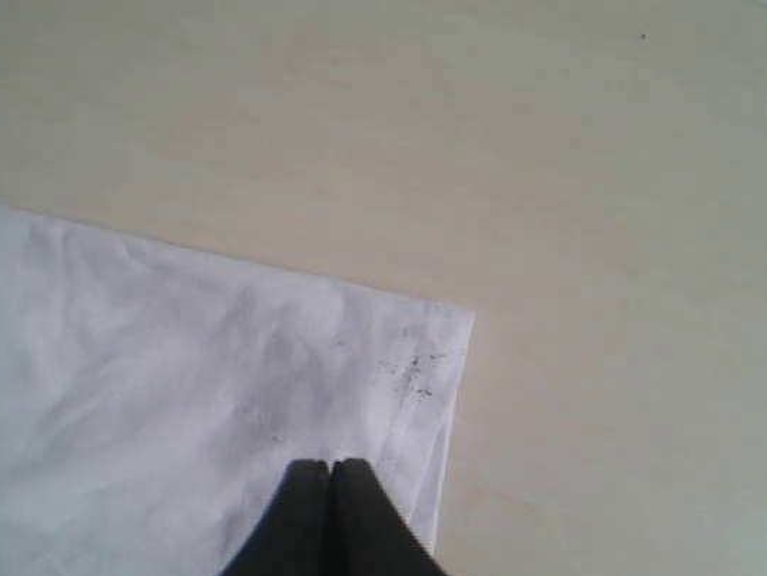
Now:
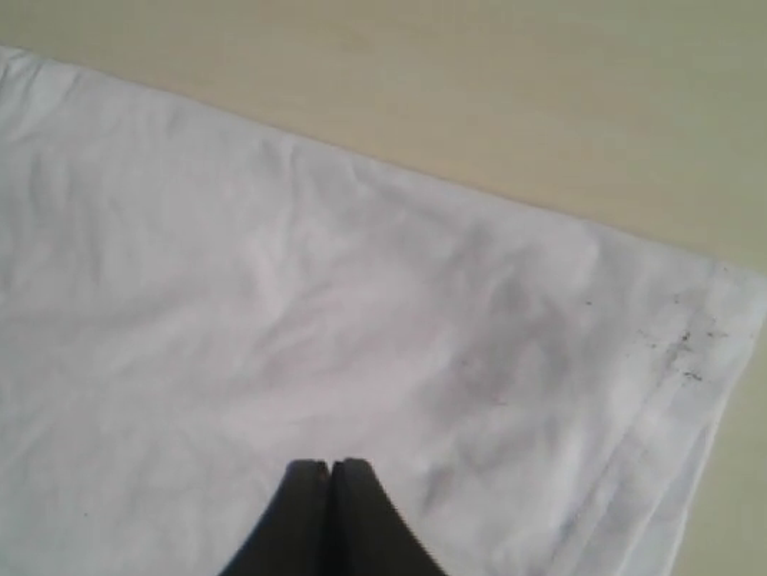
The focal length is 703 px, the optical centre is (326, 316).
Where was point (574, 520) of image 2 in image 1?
hidden
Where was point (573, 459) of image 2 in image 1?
hidden
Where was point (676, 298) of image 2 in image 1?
[404, 332]
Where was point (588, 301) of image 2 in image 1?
[339, 343]
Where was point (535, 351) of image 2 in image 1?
[302, 390]
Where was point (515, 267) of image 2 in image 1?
[278, 321]
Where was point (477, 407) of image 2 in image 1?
[259, 446]
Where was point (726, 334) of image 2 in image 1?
[444, 355]
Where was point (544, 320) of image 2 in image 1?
[306, 363]
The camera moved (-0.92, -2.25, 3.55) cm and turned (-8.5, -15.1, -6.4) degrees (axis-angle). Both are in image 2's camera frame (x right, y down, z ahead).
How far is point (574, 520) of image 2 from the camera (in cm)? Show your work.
In image 1: hidden, so can't triangulate
Depth ≈ 24.9 cm
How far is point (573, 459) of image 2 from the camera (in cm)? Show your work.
In image 1: hidden, so can't triangulate
Depth ≈ 25.2 cm
